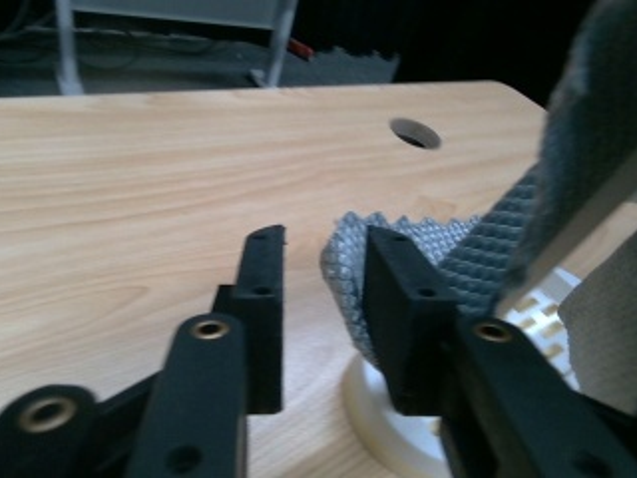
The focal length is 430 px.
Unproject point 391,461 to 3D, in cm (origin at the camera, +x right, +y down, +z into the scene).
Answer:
(2.8, 8.7, 17.1)

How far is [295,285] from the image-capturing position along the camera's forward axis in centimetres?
22.8

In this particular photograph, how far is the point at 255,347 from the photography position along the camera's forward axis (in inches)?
2.97

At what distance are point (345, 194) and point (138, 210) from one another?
0.14 metres

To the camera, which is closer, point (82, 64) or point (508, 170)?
point (508, 170)

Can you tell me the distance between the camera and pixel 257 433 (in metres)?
0.17

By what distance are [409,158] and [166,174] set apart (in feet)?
0.65

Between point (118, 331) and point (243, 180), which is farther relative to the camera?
point (243, 180)

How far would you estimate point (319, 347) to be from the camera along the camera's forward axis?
205mm

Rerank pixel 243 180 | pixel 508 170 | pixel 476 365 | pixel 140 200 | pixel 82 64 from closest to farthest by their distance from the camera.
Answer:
pixel 476 365, pixel 140 200, pixel 243 180, pixel 508 170, pixel 82 64

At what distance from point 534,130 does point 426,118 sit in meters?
0.14

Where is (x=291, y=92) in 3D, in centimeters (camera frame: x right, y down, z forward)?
(-2.5, -13.1, 38.5)

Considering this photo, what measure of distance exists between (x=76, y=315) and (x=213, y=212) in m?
0.10

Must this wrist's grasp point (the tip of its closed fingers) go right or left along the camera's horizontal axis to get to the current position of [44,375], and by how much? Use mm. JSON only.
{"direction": "left", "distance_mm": 105}

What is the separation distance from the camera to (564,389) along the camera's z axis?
58 millimetres

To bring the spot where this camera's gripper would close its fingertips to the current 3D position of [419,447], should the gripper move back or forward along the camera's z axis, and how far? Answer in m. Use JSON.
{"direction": "forward", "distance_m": 0.046}

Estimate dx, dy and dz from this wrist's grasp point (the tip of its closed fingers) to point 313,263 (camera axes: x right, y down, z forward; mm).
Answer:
(-3, 6, 129)

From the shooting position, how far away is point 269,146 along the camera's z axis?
0.31 m

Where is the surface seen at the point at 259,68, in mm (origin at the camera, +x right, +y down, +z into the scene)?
(-261, -751, 1889)

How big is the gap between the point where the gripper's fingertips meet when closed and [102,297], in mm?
124

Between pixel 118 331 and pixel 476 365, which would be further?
pixel 118 331

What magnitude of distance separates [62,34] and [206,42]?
0.78 m

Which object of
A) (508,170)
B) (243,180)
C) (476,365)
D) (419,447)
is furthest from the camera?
(508,170)

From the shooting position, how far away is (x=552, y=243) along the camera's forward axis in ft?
0.30

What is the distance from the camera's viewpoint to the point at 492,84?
562mm

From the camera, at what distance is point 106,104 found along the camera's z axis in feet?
0.95

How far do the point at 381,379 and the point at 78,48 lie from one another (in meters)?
1.83
